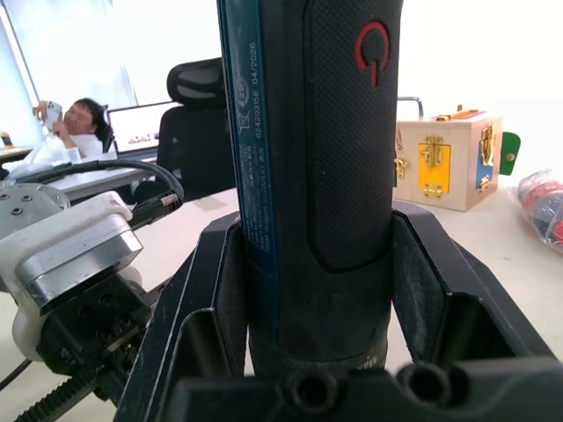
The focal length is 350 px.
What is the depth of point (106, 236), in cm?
12.7
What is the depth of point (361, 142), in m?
0.068
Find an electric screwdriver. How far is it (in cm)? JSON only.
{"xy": [311, 65], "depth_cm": 6.1}
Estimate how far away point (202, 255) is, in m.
0.074
